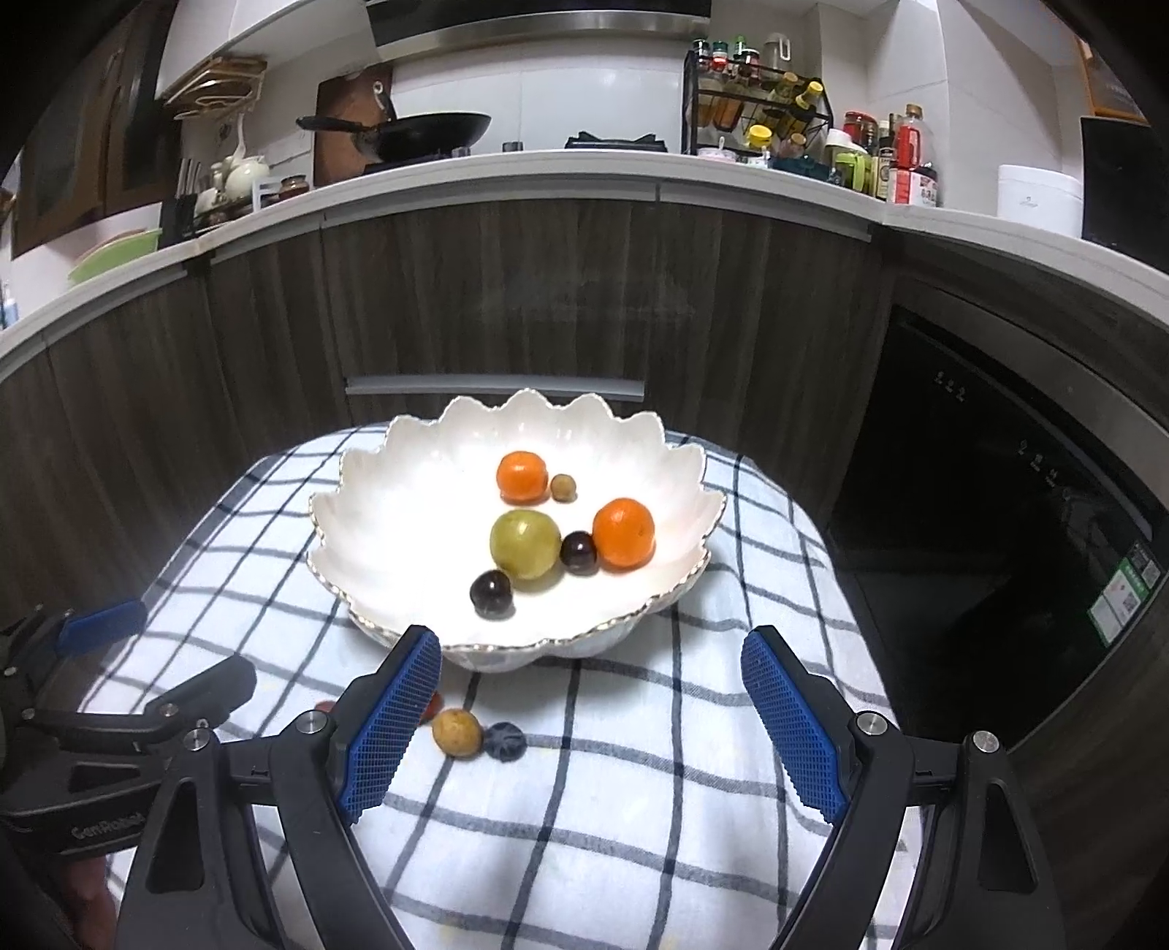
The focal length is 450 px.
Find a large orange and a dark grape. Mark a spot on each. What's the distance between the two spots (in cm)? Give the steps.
Large orange: at (622, 525), depth: about 29.7 cm
Dark grape: at (493, 588), depth: about 27.1 cm
Difference across the image: about 9.0 cm
Depth difference = 29.7 - 27.1 = 2.6 cm
Total distance = sqrt(difference across the image^2 + depth difference^2) = sqrt(9.0^2 + 2.6^2) = 9.4 cm
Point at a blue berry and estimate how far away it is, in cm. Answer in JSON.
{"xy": [505, 743], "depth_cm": 20.4}
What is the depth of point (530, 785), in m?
0.195
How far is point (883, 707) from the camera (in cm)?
20.9
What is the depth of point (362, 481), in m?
0.323
